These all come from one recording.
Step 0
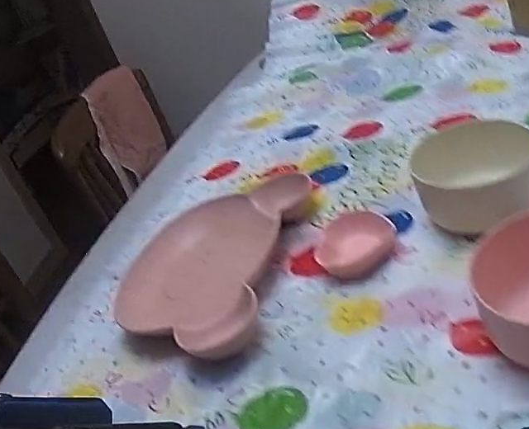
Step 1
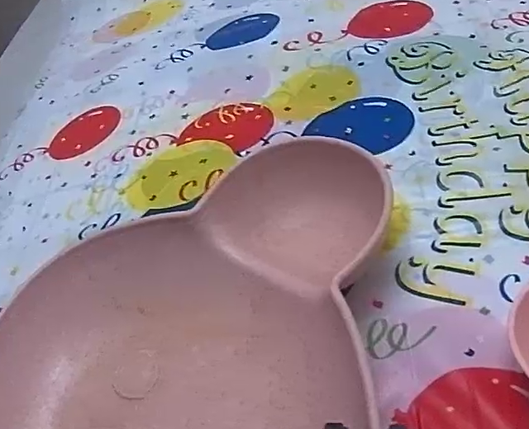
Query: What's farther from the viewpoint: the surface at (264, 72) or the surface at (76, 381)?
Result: the surface at (264, 72)
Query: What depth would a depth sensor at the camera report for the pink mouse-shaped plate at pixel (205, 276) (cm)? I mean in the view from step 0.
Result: 57.8 cm
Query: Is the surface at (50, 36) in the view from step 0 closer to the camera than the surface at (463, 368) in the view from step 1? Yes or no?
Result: no
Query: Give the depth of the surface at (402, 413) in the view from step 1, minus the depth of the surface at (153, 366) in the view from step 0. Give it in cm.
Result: -32.5 cm
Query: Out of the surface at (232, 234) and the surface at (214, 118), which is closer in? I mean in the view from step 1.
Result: the surface at (232, 234)
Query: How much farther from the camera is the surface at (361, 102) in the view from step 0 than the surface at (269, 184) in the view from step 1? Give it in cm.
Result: 57.0 cm
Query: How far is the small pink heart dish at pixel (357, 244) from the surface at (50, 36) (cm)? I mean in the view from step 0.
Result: 311.7 cm
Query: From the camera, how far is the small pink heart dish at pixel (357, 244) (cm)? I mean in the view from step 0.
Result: 51.8 cm
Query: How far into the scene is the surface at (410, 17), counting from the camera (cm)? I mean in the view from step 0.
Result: 95.3 cm
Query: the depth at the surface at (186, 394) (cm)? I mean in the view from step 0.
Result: 45.6 cm
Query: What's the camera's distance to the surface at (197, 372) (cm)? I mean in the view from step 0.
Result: 46.9 cm
